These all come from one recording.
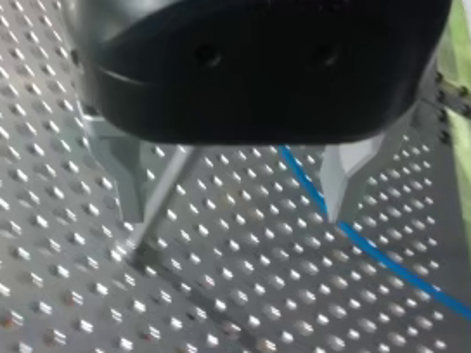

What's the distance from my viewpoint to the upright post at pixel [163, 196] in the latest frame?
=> Around 23.3 centimeters.
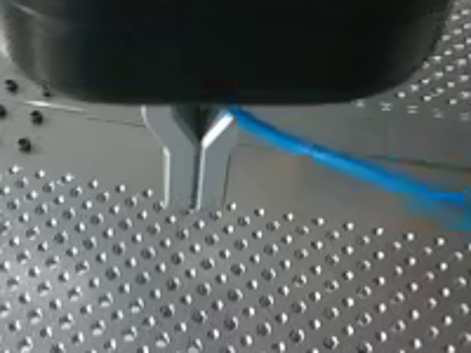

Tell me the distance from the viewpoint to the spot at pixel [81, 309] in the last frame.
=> Around 44.3 centimeters.
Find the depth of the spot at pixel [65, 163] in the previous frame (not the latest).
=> Around 28.5 centimeters.
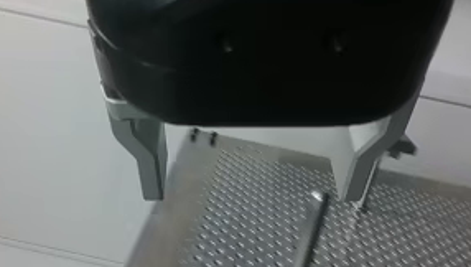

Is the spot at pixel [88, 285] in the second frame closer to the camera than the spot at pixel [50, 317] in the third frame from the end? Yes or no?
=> No.
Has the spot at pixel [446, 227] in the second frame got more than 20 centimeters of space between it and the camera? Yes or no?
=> Yes.
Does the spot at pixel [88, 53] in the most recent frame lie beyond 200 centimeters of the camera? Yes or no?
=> No.
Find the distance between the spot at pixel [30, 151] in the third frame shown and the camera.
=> Around 136.4 centimeters.
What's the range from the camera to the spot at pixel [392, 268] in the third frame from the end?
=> Around 34.9 centimeters.
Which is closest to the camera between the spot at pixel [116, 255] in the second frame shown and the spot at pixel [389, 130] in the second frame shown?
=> The spot at pixel [116, 255] in the second frame shown.
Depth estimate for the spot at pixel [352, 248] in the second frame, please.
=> Around 49.6 centimeters.
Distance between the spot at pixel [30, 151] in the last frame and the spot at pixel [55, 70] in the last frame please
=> Around 25.2 centimeters.
